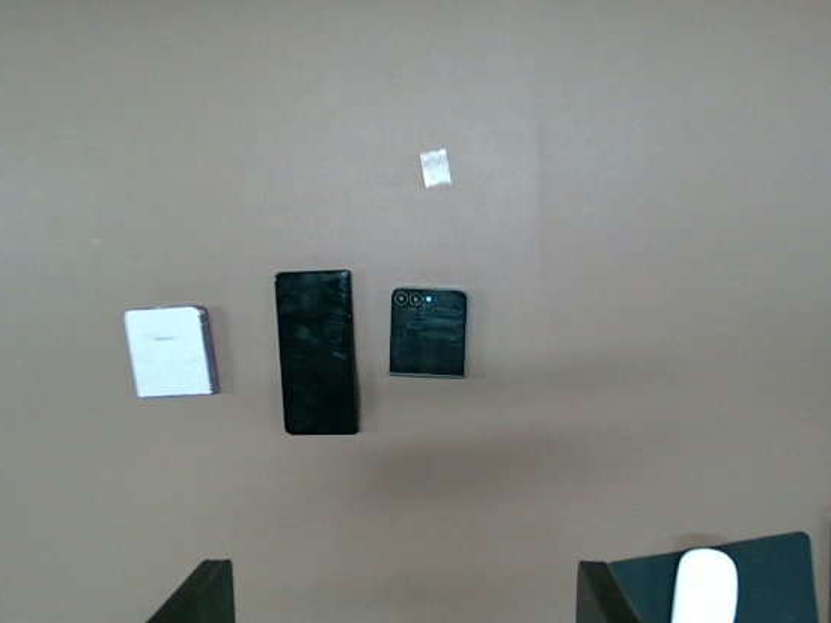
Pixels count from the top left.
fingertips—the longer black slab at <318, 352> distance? 0.408m
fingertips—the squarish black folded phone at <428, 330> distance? 0.395m
